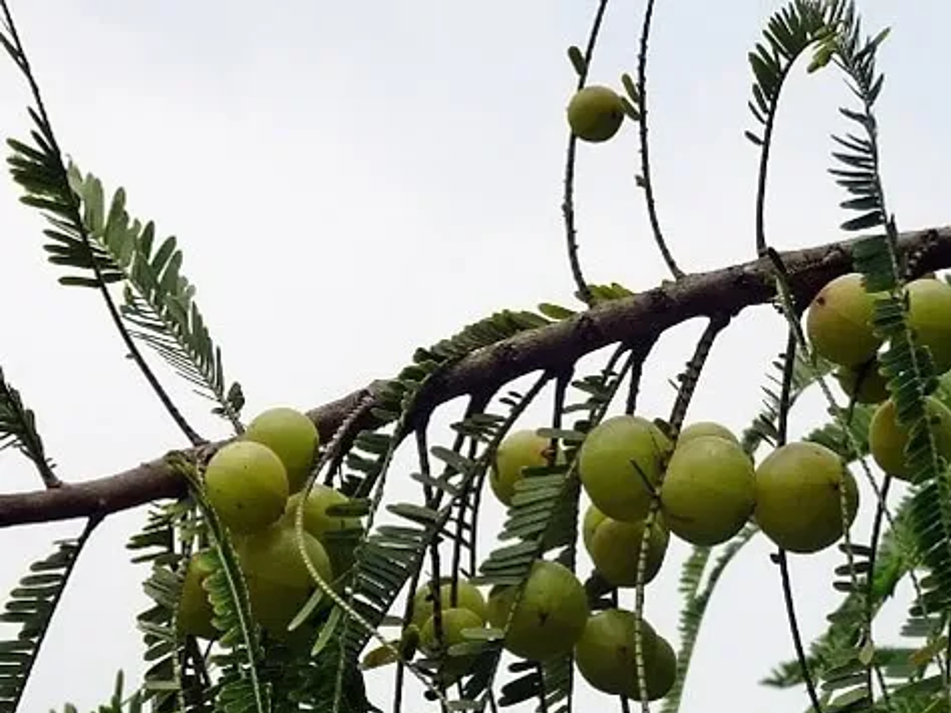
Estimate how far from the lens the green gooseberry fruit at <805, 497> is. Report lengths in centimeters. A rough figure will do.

roughly 62 centimeters

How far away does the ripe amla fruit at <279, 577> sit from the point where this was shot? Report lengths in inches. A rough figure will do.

roughly 24 inches

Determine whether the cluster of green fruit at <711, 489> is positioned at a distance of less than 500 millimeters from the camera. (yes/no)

no

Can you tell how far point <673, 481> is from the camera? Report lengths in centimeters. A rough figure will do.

roughly 61 centimeters

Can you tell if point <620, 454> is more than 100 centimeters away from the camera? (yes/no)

no

